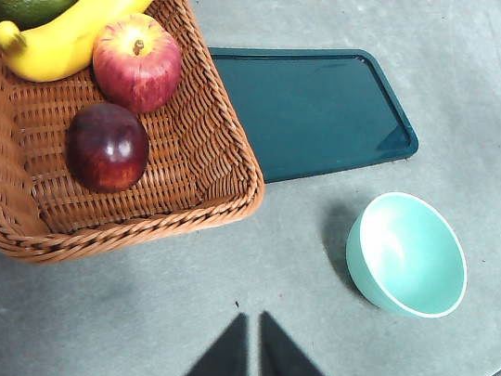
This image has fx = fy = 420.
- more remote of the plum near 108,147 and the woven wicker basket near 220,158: the woven wicker basket
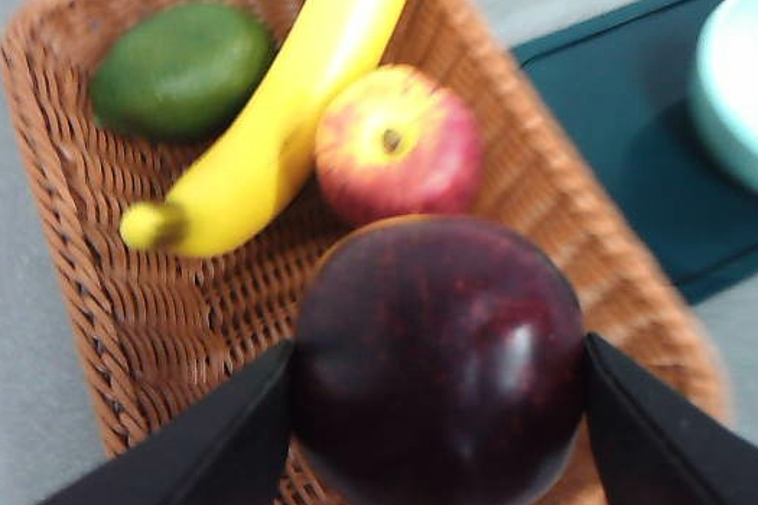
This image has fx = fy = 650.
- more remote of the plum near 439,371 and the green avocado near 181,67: the green avocado
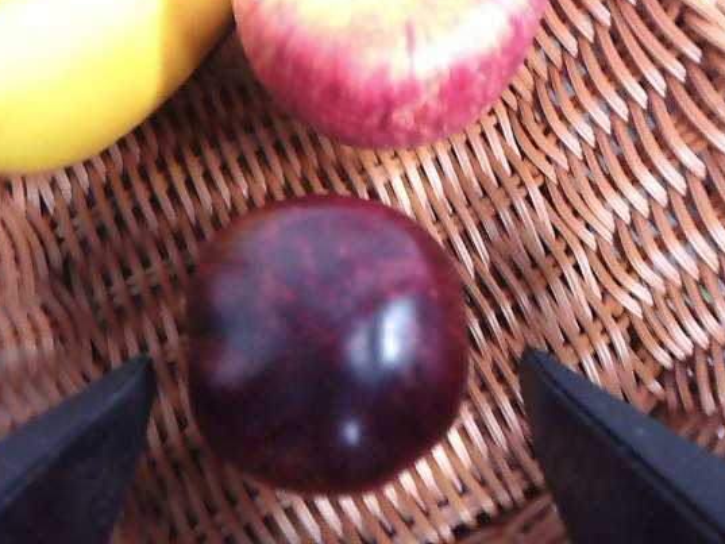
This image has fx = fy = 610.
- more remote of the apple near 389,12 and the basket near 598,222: the basket
